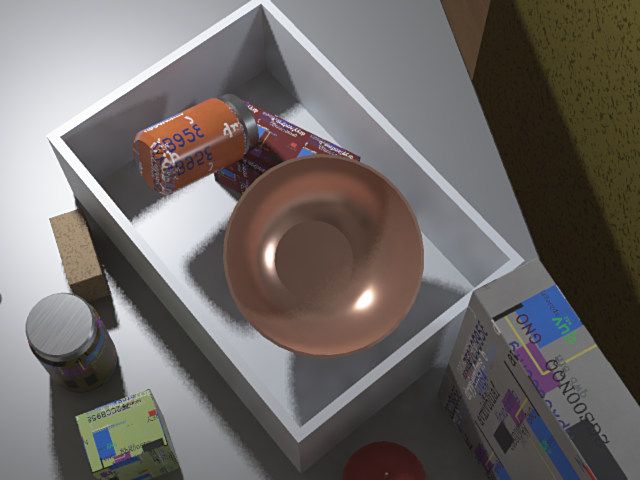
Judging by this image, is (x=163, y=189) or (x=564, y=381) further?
(x=163, y=189)

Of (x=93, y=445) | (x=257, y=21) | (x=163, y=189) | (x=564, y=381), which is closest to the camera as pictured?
(x=564, y=381)

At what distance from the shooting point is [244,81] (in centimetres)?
117.4

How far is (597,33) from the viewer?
122.6 cm

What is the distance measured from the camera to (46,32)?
1210 mm

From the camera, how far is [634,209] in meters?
1.243

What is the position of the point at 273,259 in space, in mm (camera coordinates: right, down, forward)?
(-44, 19, 1023)

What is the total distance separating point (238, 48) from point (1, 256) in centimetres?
32.3

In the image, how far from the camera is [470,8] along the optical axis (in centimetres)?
211.3

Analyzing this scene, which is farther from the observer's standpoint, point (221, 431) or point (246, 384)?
point (221, 431)

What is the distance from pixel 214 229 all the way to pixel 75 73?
0.822 feet

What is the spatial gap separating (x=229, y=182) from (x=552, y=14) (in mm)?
504

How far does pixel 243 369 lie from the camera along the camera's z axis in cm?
92.1

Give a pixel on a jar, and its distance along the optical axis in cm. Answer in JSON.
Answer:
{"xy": [195, 143], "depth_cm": 98.2}

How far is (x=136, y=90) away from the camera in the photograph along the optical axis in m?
1.046

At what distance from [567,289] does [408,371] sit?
0.630 metres

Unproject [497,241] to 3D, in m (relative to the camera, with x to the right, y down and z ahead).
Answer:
(0.160, 0.001, 0.970)

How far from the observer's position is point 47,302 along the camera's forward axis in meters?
0.962
